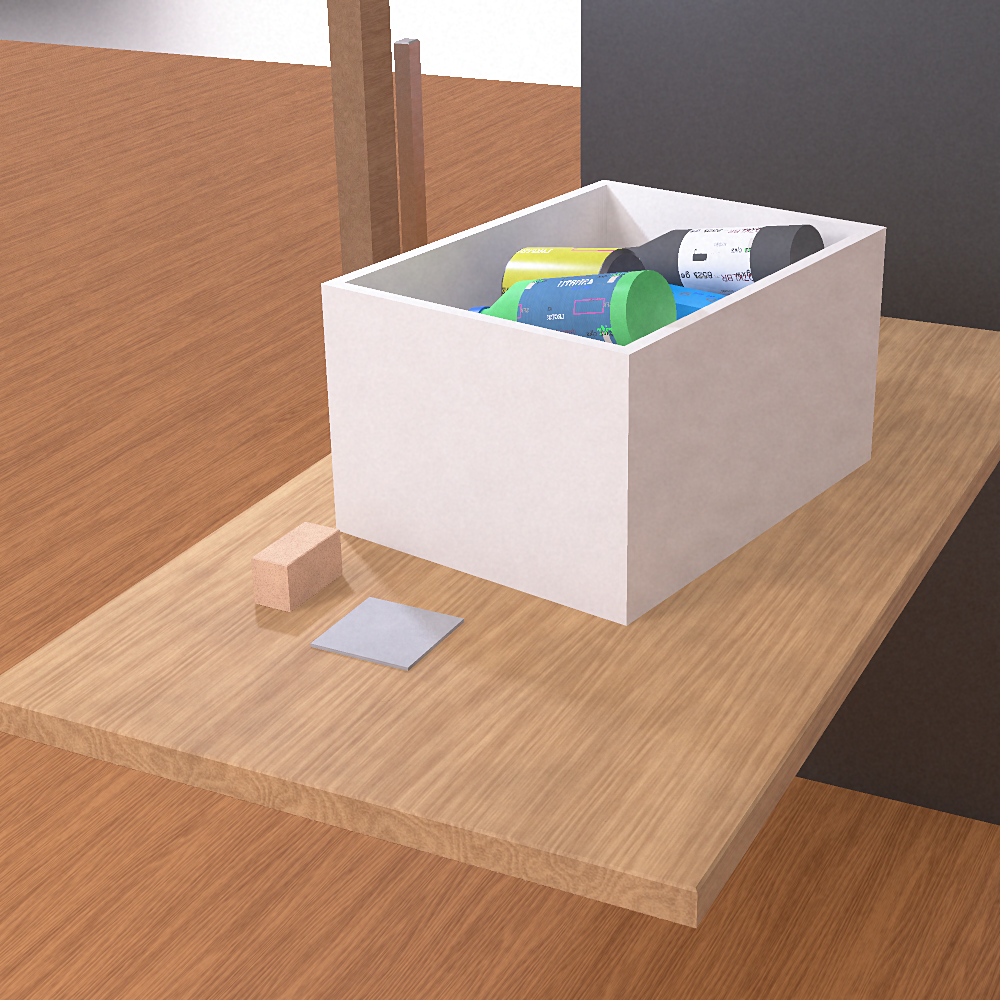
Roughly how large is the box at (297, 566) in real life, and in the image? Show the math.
Actual span ≈ 8.4 cm
Opposite edges: (254, 596), (339, 538)
Apparent span = √((339 − 254)² + (596 − 538)²) = 103 px
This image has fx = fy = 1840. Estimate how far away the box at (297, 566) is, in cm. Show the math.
Distance = focal length × actual span / apparent span = 1840 × 8.4 / 103 = 150.1 cm
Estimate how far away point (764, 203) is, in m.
2.085
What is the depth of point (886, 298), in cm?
206.1
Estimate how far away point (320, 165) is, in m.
5.359
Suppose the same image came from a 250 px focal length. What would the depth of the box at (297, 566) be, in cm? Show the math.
Distance = focal length × actual span / apparent span = 250 × 8.4 / 103 = 20.4 cm
